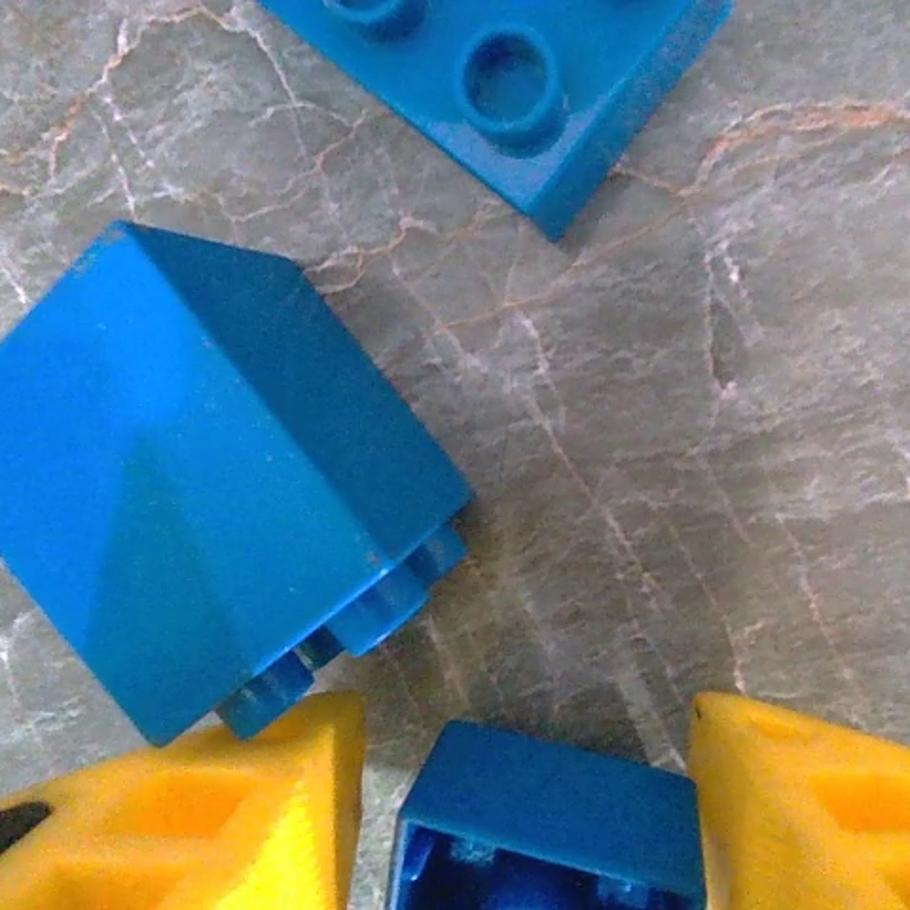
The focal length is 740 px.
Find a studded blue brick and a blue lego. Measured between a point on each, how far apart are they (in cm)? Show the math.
Studded blue brick: at (514, 823), depth ≈ 8.0 cm
Blue lego: at (186, 459), depth ≈ 6.5 cm
Difference across the image ≈ 4.9 cm
Depth difference = 8.0 − 6.5 = 1.5 cm
Straight-line distance = √(difference across the image² + depth difference²) = √(4.9² + 1.5²) = 5.1 cm
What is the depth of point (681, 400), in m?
0.09
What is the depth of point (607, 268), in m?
0.09
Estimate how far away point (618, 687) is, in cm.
9.4
